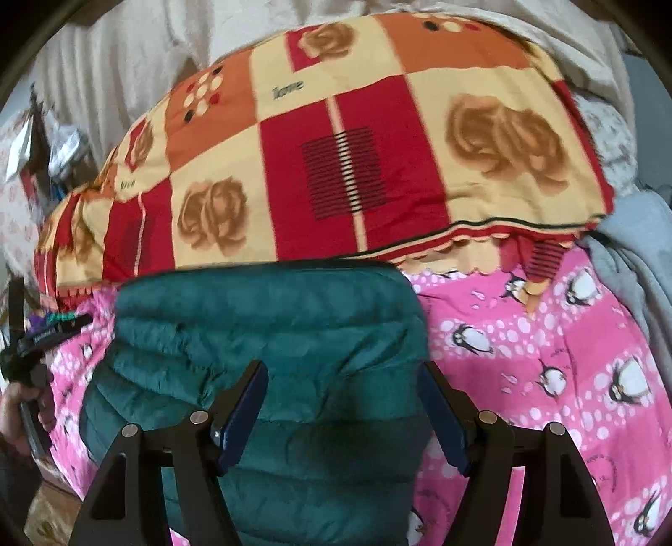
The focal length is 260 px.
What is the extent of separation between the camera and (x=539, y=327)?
0.845 feet

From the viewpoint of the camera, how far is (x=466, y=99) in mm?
267

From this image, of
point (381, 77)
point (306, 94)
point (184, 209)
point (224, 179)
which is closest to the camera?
point (381, 77)

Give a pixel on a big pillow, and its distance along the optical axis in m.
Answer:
(336, 168), 0.357 m

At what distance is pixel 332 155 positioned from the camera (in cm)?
35.4

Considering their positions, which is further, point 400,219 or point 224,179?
point 224,179

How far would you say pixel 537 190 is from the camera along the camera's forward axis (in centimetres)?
25.1

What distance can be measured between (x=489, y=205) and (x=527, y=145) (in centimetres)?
11.9

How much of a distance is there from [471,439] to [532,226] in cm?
32.5

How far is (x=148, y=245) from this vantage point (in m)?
0.495

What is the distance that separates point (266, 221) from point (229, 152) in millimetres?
167

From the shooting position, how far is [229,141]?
391mm

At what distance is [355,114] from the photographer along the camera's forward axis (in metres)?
0.328

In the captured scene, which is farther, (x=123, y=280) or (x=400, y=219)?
(x=123, y=280)

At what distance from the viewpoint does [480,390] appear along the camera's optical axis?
0.233 metres

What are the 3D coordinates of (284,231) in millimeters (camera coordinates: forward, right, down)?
(400, -86, -106)

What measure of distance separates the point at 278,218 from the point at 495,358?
0.372 m

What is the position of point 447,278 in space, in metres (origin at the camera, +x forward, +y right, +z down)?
(0.345, 0.154, -0.027)
